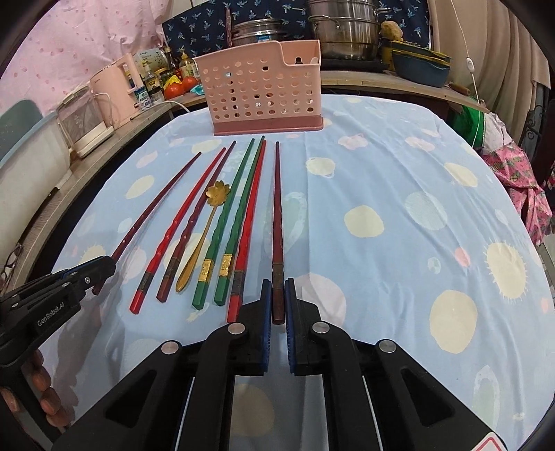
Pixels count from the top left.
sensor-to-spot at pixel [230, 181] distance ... 0.231 m
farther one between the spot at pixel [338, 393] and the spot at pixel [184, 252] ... the spot at pixel [184, 252]
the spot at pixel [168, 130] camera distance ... 0.403 m
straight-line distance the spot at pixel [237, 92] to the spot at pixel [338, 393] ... 0.345 m
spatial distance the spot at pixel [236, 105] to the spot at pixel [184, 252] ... 0.239 m
